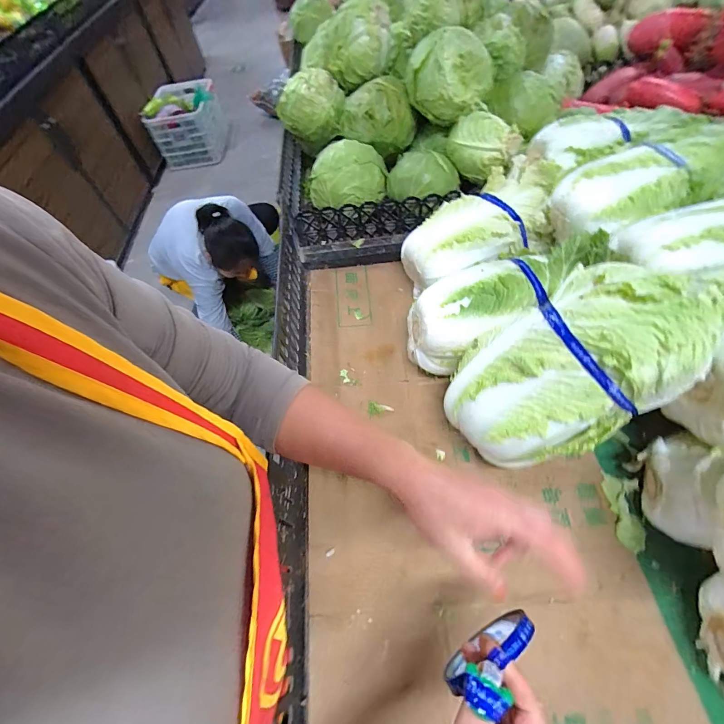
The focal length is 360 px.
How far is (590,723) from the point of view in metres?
0.393

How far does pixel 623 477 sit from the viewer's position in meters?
0.515

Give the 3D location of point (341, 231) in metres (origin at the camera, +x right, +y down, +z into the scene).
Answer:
(-0.046, -0.296, 0.816)

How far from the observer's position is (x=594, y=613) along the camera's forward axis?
1.469 feet

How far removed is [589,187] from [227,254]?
105.0 cm

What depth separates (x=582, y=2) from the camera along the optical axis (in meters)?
1.226

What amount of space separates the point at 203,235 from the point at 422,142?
2.831ft

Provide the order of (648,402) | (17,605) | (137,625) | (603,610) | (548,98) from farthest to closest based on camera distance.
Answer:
1. (548,98)
2. (603,610)
3. (648,402)
4. (137,625)
5. (17,605)

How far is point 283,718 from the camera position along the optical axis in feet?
1.241

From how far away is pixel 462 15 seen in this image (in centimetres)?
75.0

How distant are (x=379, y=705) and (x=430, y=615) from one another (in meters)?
0.111

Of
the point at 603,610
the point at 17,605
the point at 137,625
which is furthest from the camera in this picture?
the point at 603,610

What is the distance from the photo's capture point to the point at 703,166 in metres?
0.488

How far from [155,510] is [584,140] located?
0.785 meters

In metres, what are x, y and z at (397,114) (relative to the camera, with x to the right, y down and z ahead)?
(0.079, -0.559, 0.810)

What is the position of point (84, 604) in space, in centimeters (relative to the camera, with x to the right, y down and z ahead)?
(-11.2, 9.8, 14.4)

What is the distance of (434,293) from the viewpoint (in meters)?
0.576

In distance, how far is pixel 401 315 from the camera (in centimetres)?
70.8

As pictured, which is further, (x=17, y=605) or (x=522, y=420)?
(x=522, y=420)

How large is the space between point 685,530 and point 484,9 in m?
1.075

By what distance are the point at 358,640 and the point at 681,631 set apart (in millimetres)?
388

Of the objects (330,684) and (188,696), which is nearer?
(188,696)
